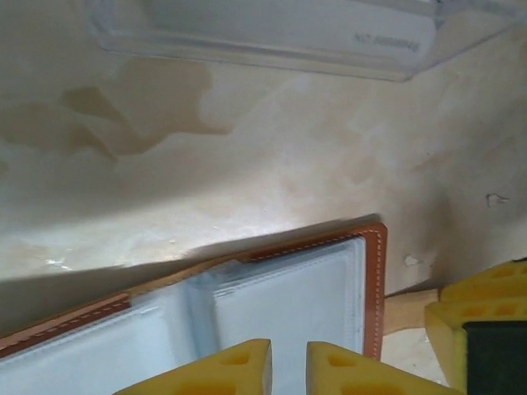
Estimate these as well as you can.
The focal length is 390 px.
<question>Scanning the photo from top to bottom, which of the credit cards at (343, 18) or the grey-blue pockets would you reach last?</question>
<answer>the grey-blue pockets</answer>
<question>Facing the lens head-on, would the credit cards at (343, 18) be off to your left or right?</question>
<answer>left</answer>
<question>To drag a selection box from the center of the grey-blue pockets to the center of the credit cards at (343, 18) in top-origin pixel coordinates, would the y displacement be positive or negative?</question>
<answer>negative</answer>
